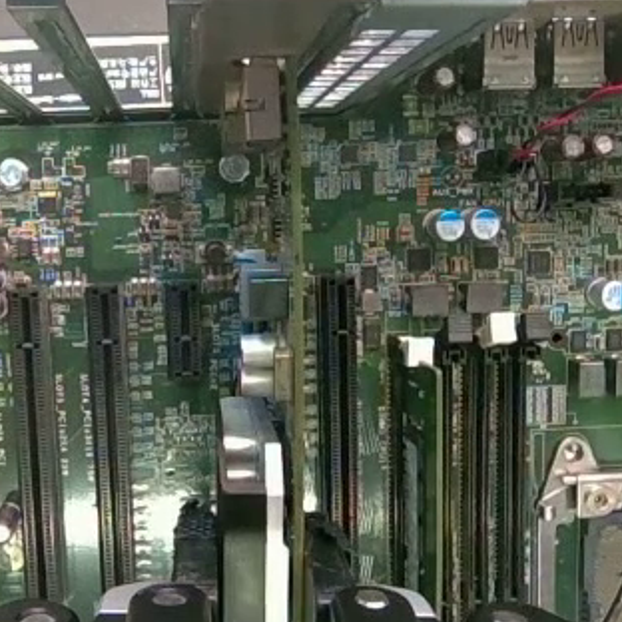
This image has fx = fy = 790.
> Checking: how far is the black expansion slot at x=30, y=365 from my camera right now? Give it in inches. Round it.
About 8 inches
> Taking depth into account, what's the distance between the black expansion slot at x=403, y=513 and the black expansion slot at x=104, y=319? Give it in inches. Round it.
About 4 inches
